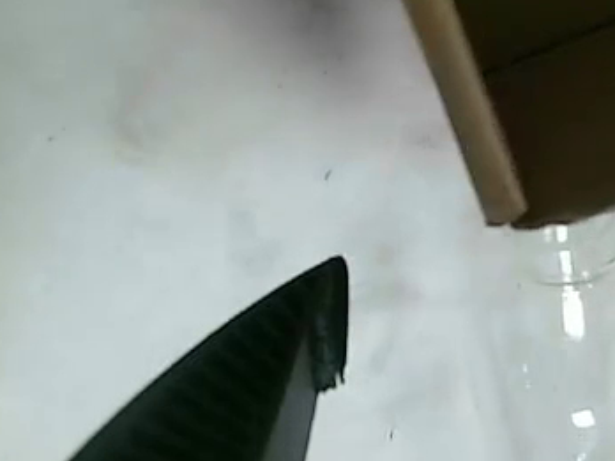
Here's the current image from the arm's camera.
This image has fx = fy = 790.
The distance between the lens and point (453, 172) is 158 mm.
In camera coordinates, point (564, 20) has a depth of 148 mm.
From point (271, 260) to point (453, 172) it is 42 mm.
Point (66, 15) appears at a camera distance of 149 mm.
Measured from the camera, point (244, 256) is 167 mm away.
